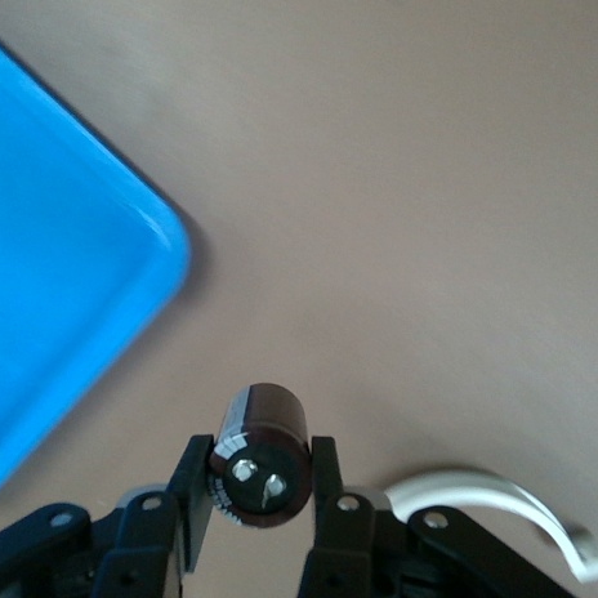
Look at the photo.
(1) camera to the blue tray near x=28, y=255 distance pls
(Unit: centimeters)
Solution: about 32.2 cm
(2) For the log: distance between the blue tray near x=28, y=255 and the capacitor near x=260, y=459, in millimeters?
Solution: about 254 mm
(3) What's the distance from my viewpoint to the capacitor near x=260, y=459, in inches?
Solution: about 5.5 in
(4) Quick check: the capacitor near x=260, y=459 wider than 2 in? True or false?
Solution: false
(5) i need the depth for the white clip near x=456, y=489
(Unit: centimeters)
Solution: about 31.4 cm
